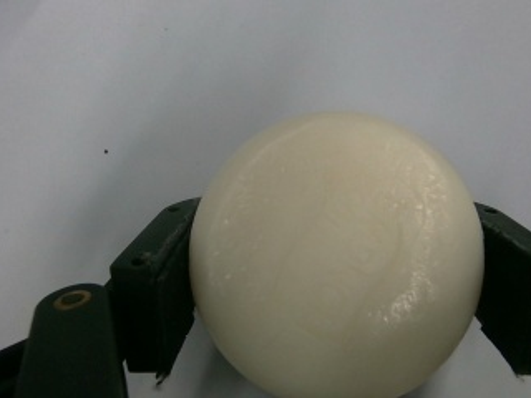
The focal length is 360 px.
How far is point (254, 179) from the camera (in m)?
0.07
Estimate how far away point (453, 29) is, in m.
0.13
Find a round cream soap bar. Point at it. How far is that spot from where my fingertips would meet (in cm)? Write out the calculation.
Where the fingertips would meet: at (326, 223), depth ≈ 11.4 cm
Round cream soap bar: at (337, 246), depth ≈ 6.9 cm
Forward = object depth - fingertip depth = 6.9 - 11.4 = -4.5 cm
Right of the fingertips ≈ -0.1 cm
Down from the fingertips ≈ 0.2 cm
Distance = √(forward² + right² + down²) = √((-4.5)² + (-0.1)² + 0.2²) = 4.5 cm
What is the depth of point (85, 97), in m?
0.12
